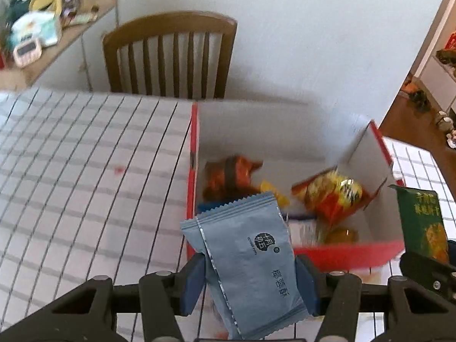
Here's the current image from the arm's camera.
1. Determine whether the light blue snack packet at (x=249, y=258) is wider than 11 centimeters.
no
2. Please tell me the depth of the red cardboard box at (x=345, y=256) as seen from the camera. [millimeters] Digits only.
299
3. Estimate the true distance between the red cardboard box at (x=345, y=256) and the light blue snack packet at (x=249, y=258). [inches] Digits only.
7.4
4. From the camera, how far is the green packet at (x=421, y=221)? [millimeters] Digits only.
165
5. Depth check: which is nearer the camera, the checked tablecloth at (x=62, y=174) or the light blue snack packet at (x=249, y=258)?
light blue snack packet
